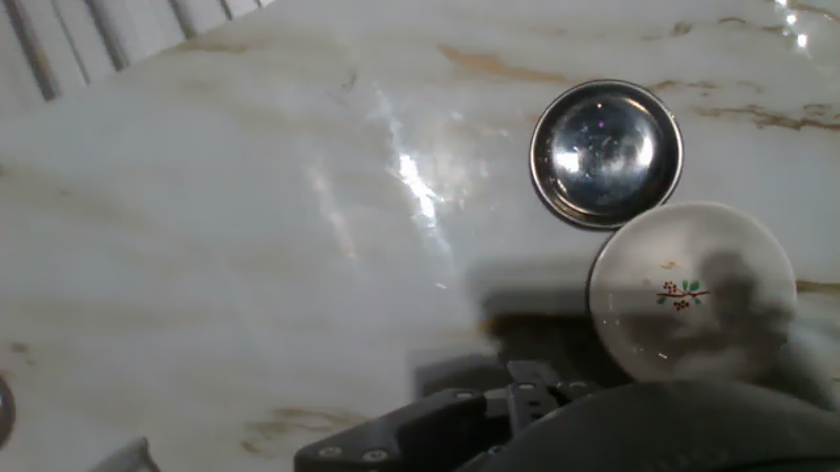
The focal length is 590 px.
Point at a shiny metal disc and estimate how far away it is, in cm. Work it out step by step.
Pixel: (608, 139)
Opposite edges: (530, 154), (681, 154)
Size in pixels = 681 - 530 = 151 px
Physical size ≈ 7.8 cm
Depth = focal length * physical size / size in pixels = 590 * 7.8 / 151 = 30.5 cm
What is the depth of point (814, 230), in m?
0.32
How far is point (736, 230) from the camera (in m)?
0.30
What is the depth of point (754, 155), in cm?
32.0
